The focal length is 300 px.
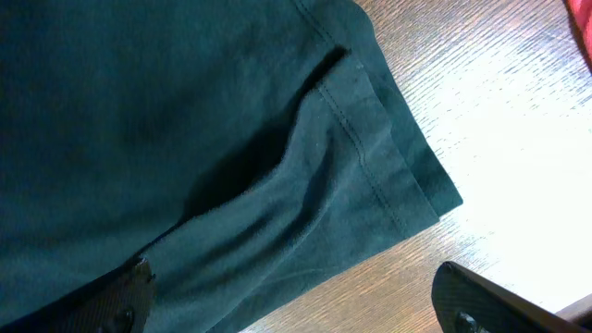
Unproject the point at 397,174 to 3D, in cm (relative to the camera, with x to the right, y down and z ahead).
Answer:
(6.4, 0.6, 18.6)

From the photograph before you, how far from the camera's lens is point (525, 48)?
0.539ft

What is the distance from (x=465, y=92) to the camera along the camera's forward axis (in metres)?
0.172

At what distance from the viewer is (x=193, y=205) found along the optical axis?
0.187 m

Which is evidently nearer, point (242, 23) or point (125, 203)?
point (242, 23)

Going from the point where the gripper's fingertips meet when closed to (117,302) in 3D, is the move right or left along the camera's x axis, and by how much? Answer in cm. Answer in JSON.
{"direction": "left", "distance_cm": 4.5}

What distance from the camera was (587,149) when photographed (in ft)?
0.606

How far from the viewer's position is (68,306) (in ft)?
0.205

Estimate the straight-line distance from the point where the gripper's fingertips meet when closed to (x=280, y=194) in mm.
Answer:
94

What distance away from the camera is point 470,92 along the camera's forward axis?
0.172m

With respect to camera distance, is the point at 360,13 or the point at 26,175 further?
the point at 26,175

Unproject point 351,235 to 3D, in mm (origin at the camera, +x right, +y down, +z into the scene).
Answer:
(38, 46, 199)

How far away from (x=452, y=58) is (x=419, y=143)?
50 millimetres

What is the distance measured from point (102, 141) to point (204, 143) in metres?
0.059

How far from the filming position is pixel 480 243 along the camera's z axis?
205 mm

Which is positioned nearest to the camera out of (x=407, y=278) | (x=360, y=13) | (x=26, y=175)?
(x=360, y=13)

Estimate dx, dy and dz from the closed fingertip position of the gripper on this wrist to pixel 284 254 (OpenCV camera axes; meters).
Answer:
(-0.006, 0.025, 0.105)

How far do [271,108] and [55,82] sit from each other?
0.117m

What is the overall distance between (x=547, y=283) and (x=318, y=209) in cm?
18.2

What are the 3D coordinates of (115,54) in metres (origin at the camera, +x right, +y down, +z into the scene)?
(-0.094, -0.059, 0.158)

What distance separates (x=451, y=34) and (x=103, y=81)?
191mm

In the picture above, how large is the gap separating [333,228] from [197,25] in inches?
5.65

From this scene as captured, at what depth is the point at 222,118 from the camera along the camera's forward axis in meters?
0.171

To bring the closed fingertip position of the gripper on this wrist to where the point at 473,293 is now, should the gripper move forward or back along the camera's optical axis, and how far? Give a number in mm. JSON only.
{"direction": "back", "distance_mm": 20}

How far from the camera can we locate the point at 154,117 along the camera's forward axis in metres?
0.170

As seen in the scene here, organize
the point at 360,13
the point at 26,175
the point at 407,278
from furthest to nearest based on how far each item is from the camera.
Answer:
the point at 407,278 → the point at 26,175 → the point at 360,13
